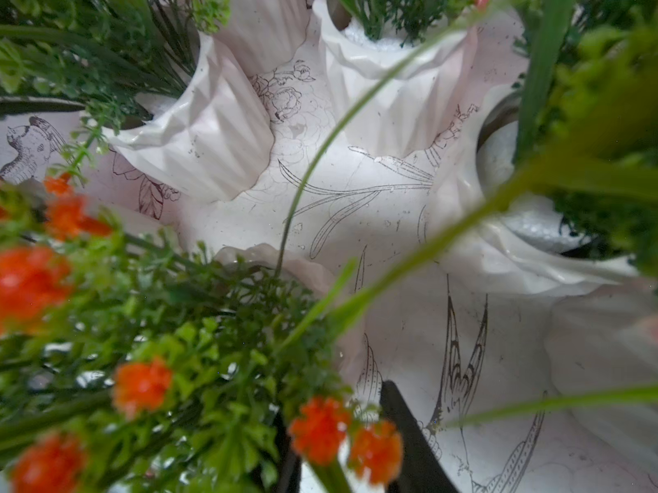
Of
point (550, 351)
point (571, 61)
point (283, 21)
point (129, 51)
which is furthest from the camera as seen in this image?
point (283, 21)

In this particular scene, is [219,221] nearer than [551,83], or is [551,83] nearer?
[551,83]

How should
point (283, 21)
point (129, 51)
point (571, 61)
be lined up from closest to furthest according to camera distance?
point (571, 61) < point (129, 51) < point (283, 21)

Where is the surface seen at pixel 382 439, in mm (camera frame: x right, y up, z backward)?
(11, -36, -56)

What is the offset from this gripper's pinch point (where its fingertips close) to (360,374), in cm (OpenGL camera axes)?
(1.5, -2.5, -7.8)

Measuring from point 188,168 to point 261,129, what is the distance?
0.06 metres

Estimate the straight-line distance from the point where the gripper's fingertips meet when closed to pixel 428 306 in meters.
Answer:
0.10

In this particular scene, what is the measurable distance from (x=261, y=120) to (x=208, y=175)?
2.11 inches

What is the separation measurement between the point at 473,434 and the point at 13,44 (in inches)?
9.90

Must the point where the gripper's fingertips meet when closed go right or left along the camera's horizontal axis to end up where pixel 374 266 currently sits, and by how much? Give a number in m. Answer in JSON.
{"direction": "right", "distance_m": 0.026}

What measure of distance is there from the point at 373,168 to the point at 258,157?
8.5 centimetres

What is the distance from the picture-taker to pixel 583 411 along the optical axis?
0.14 m

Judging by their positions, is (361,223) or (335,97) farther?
(361,223)

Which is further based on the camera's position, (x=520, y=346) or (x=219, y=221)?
(x=219, y=221)

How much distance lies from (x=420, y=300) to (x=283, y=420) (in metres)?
0.13

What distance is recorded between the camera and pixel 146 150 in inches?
6.17

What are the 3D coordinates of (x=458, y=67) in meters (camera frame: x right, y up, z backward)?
(0.067, 0.086, -0.138)

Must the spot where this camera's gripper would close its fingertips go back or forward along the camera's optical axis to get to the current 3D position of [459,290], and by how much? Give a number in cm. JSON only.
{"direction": "forward", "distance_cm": 7.7}

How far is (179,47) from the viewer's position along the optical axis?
150 mm

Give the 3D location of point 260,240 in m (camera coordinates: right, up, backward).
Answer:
(-0.050, 0.004, -0.209)

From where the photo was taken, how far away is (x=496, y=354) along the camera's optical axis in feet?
0.53

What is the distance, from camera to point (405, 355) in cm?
17.3

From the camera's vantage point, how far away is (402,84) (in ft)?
0.45

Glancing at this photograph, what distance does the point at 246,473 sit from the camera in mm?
57

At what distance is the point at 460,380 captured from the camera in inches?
6.44

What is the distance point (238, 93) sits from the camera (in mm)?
172

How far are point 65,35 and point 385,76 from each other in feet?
0.40
